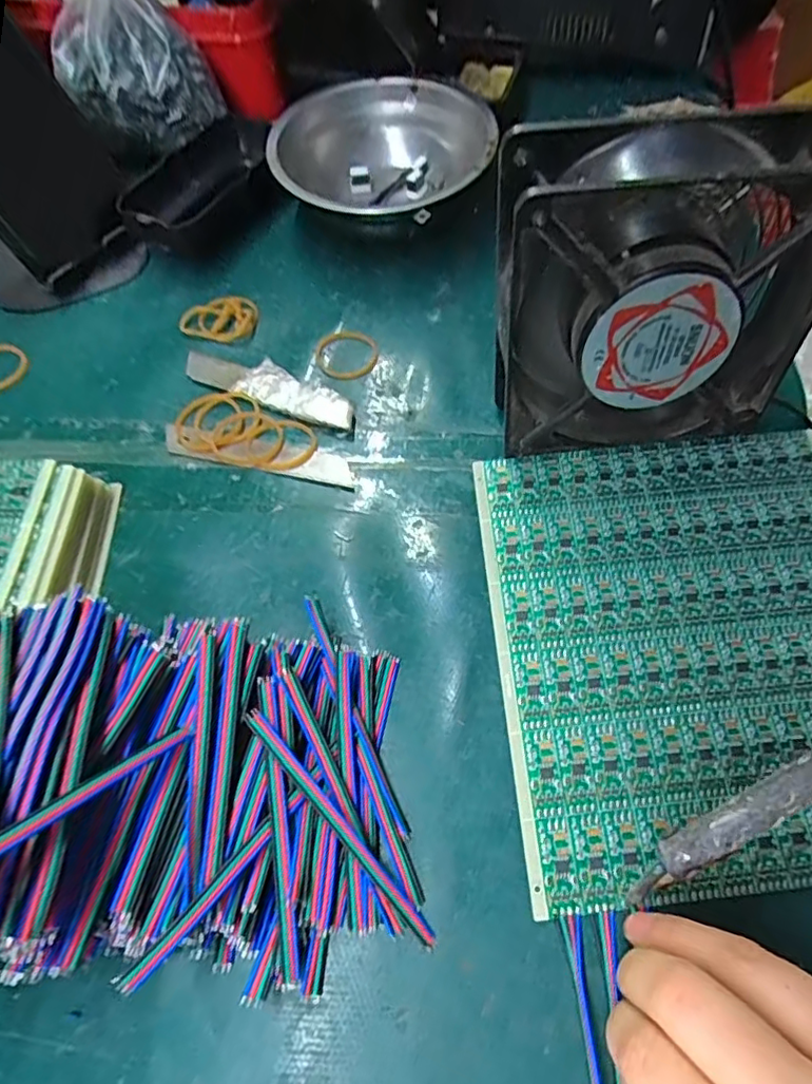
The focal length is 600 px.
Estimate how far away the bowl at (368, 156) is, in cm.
36.2
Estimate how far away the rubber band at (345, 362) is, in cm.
31.6
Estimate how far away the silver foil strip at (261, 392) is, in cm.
30.2
